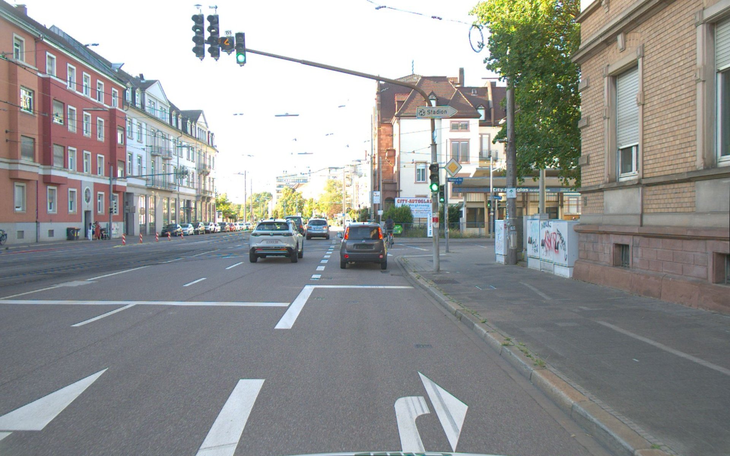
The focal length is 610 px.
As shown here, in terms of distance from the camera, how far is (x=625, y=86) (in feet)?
42.3

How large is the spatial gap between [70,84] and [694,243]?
54178 mm

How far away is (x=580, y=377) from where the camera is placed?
581cm

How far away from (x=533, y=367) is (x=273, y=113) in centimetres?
3815

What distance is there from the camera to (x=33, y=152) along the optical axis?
149 feet

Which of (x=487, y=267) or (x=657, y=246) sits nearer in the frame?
(x=657, y=246)

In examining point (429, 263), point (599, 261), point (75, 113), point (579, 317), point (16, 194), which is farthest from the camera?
point (75, 113)

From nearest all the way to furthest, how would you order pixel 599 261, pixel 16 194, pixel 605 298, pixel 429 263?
pixel 605 298 < pixel 599 261 < pixel 429 263 < pixel 16 194

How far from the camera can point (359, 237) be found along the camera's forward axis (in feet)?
66.7

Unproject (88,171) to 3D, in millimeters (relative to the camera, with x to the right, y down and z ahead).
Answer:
(-25905, -4589, 56220)

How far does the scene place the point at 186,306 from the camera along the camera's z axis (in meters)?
11.4

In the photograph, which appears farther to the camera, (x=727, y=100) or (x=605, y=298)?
(x=605, y=298)

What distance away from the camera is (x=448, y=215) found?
217 ft

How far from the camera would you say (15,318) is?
9.83m

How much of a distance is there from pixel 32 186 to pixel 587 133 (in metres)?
43.8

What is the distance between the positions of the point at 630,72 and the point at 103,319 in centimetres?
1099

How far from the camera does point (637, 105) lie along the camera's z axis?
12.1 meters

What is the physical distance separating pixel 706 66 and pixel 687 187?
73.8 inches

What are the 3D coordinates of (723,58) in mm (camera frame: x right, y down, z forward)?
(5456, -2450, 9494)

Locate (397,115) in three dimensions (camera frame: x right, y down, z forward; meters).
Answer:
(3.16, -12.25, 72.46)

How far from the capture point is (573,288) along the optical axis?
42.5 ft

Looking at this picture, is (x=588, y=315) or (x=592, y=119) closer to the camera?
(x=588, y=315)

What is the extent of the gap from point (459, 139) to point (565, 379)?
2676 inches
